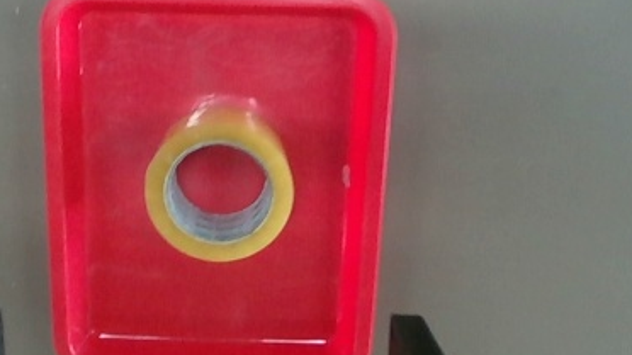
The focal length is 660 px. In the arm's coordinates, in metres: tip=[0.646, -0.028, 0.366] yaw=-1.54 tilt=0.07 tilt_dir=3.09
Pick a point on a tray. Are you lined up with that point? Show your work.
Tray: pixel (367, 191)
Going straight down, the gripper lands at: (230, 80)
Gap right in the image: about 0.109 m
Gap up in the image: about -0.087 m
Image right, in the arm's axes = (cos(yaw), sin(yaw)) = (cos(-1.54), sin(-1.54)) = (0.031, -1.000)
Image up, in the arm's axes = (-sin(yaw), cos(yaw)) = (1.000, 0.031)
Move = gap right * image right + gap up * image up = 0.109 * (0.031, -1.000) + (-0.087) * (1.000, 0.031) = (-0.084, -0.112) m
New position = tip + move = (0.646, -0.028) + (-0.084, -0.112) = (0.562, -0.140) m
Length of the move = sqrt((-0.084)^2 + (-0.112)^2) = 0.140 m
Lined up (within 0.02 m)? 0.140 >= 0.02, so no
